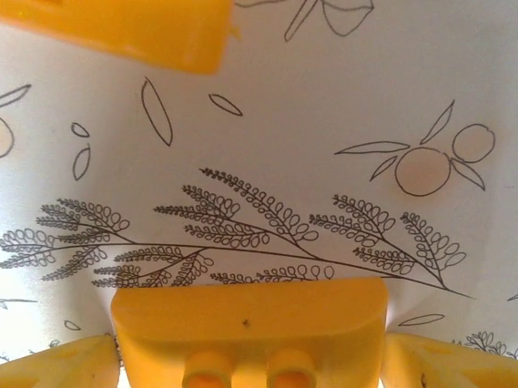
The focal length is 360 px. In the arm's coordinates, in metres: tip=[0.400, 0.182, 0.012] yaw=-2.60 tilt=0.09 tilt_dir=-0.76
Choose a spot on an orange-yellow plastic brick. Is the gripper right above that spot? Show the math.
Orange-yellow plastic brick: pixel (248, 311)
Going straight down, the gripper lands at: (250, 350)
Error right in the picture ~ 0.001 m
Error up in the picture ~ 0.018 m
Picture right, in the arm's axes = (cos(yaw), sin(yaw)) = (cos(-2.60), sin(-2.60)) = (-0.857, -0.516)
Picture up, in the arm's axes = (-sin(yaw), cos(yaw)) = (0.516, -0.857)
Move = error right * picture right + error up * picture up = 0.001 * (-0.857, -0.516) + 0.018 * (0.516, -0.857) = (0.008, -0.016) m
New position = tip + move = (0.400, 0.182) + (0.008, -0.016) = (0.408, 0.166) m
Distance to move = sqrt(0.008**2 + (-0.016)**2) = 0.018 m
Lined up (within 0.02 m)? 0.018 < 0.02, so yes
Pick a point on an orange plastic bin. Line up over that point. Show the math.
Orange plastic bin: pixel (106, 27)
Going straight down, the gripper lands at: (250, 350)
Error right in the picture ~ -0.025 m
Error up in the picture ~ 0.076 m
Picture right, in the arm's axes = (cos(yaw), sin(yaw)) = (cos(-2.60), sin(-2.60)) = (-0.857, -0.516)
Picture up, in the arm's axes = (-sin(yaw), cos(yaw)) = (0.516, -0.857)
Move = error right * picture right + error up * picture up = -0.025 * (-0.857, -0.516) + 0.076 * (0.516, -0.857) = (0.061, -0.052) m
New position = tip + move = (0.400, 0.182) + (0.061, -0.052) = (0.461, 0.130) m
Distance to move = sqrt(0.061**2 + (-0.052)**2) = 0.080 m
Lined up to begin with (within 0.02 m)? 0.080 >= 0.02, so no
